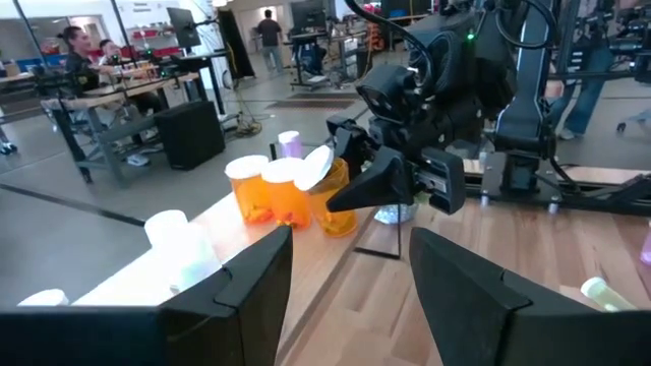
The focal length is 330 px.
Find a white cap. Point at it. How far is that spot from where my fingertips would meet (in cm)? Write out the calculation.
Where the fingertips would meet: pixel (358, 243), depth ≈ 11.0 cm
White cap: pixel (245, 167), depth ≈ 34.4 cm
Forward = object depth - fingertip depth = 34.4 - 11.0 = 23.4 cm
Right of the fingertips ≈ -9.6 cm
Down from the fingertips ≈ -3.8 cm
Straight-line distance = sqrt(forward^2 + right^2 + down^2) = sqrt(23.4^2 + (-9.6)^2 + (-3.8)^2) = 25.6 cm
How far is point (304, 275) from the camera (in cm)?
27.9
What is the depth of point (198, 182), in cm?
304.4
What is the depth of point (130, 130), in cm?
332.6
